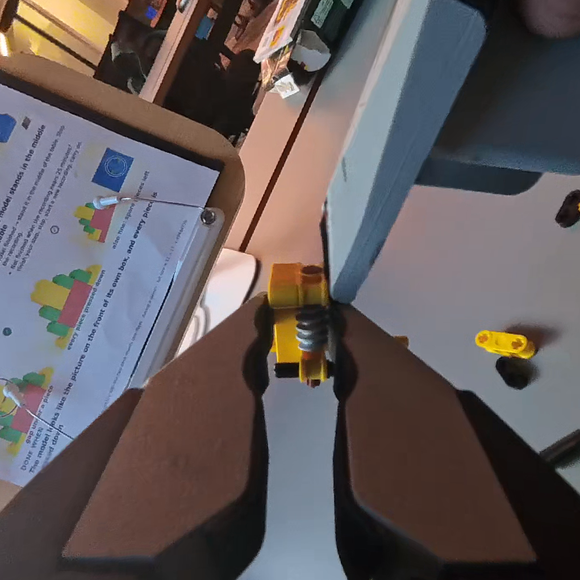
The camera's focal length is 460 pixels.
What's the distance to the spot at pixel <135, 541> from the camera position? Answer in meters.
about 0.062 meters
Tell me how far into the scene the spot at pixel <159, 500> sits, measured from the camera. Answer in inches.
about 2.7 inches
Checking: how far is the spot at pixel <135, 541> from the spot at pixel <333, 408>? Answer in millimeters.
about 209 millimeters
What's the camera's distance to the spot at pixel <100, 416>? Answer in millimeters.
about 86 millimeters
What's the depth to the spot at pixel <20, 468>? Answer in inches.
about 13.2 inches
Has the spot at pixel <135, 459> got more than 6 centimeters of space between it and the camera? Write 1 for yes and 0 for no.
1
